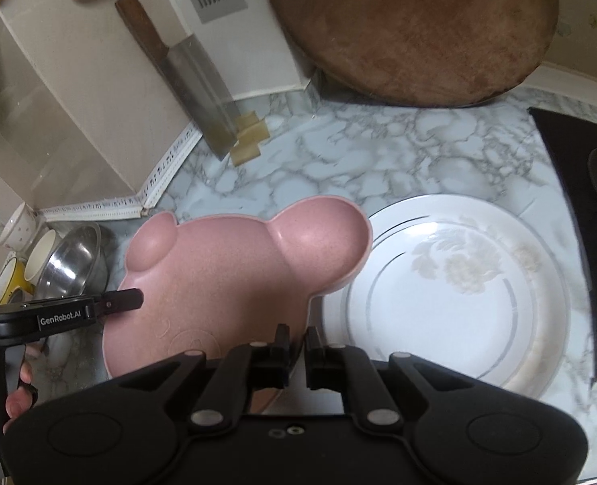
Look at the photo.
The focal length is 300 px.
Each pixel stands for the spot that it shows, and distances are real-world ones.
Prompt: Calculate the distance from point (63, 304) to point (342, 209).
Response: Around 18.1 centimeters, point to point.

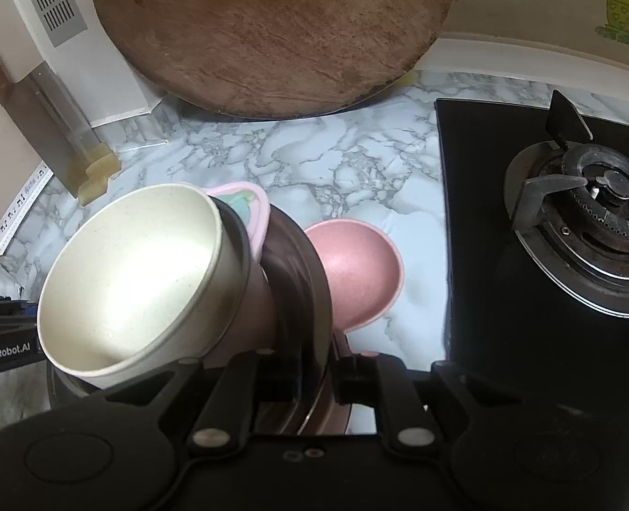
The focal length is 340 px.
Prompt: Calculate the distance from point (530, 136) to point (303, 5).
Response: Around 26.9 centimeters, point to point.

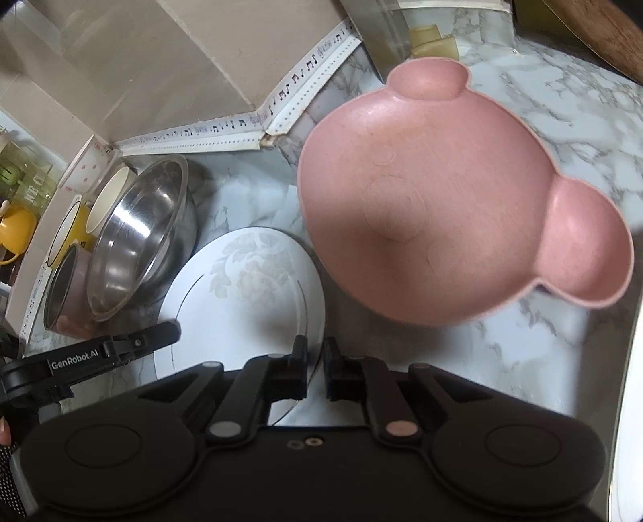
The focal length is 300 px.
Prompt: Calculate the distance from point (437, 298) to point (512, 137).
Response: Around 11.8 centimeters, point to point.

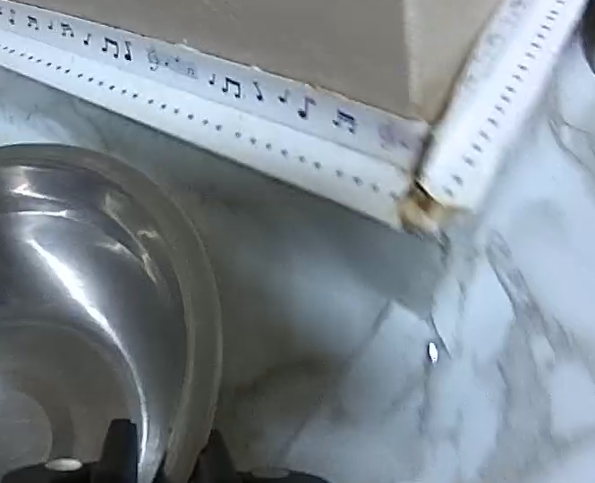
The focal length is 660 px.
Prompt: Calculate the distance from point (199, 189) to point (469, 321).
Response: Around 11.0 centimeters, point to point.

